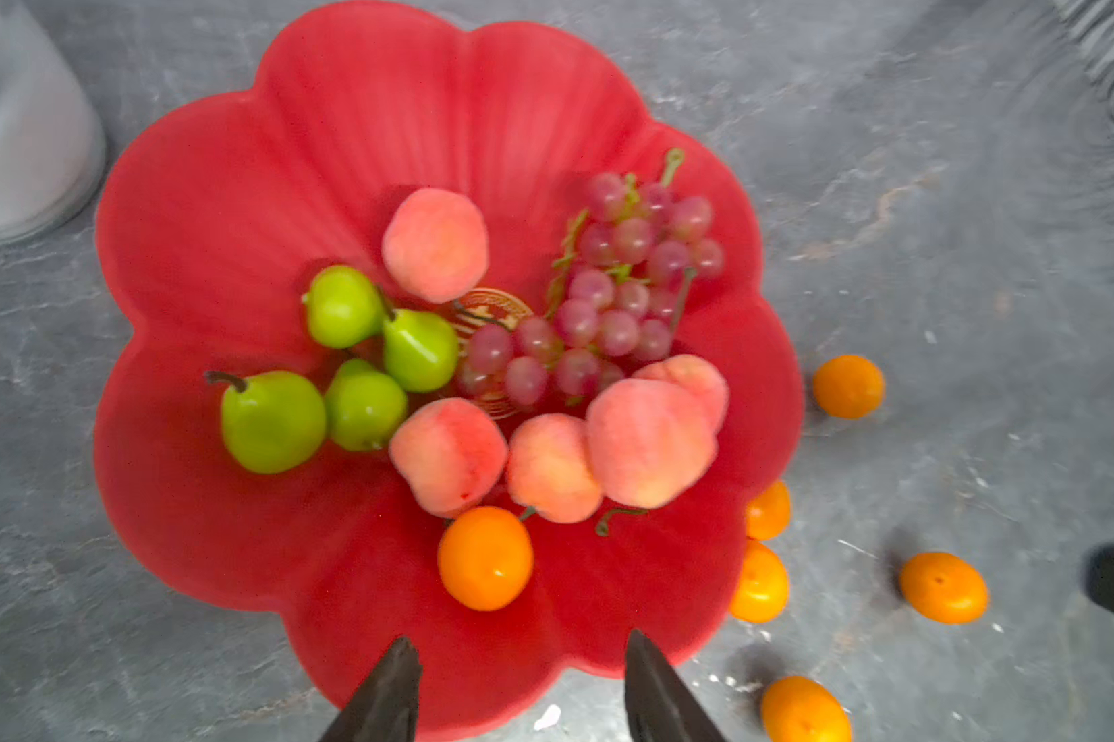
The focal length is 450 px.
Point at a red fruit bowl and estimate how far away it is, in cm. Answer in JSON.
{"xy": [260, 189], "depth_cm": 16.9}
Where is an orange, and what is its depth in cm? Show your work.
Pixel: (485, 548)
Opposite edges: (452, 524), (519, 591)
Apparent size = sqrt((519 - 452)^2 + (591 - 524)^2) = 95 px
True size ≈ 3.2 cm
Depth = focal length * true size / apparent size = 450 * 3.2 / 95 = 15.2 cm
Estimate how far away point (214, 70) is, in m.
0.209
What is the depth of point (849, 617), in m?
0.234
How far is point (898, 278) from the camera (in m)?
0.302
